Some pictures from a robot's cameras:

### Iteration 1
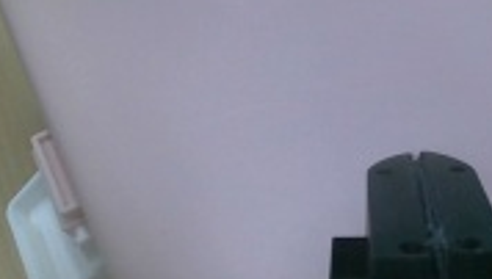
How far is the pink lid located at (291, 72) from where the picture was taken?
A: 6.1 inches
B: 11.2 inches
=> A
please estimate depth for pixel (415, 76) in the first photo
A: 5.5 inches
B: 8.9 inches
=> A

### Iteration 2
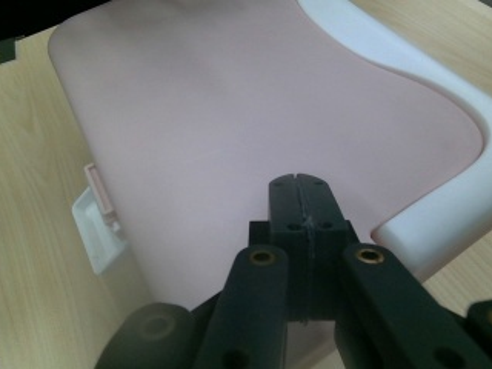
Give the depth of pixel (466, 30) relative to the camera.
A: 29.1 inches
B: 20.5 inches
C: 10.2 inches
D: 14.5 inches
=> D
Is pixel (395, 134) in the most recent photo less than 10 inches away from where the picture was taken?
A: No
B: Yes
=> B
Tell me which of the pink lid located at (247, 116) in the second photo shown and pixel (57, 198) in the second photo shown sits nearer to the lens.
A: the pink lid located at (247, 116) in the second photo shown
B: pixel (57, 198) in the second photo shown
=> A
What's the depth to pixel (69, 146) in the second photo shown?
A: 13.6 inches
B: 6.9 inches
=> A
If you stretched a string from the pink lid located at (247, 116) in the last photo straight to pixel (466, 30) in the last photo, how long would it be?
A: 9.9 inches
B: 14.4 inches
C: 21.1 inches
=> B
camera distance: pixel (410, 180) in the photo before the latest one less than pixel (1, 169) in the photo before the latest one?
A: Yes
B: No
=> A
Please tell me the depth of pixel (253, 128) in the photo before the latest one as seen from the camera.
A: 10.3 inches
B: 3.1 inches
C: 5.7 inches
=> C
